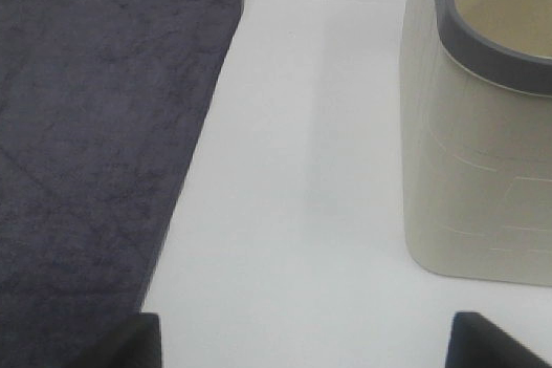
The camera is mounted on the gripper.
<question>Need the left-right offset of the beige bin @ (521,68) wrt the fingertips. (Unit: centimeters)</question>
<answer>right: 10.7 centimeters</answer>
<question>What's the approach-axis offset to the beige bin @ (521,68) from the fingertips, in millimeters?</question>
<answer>157 millimeters</answer>
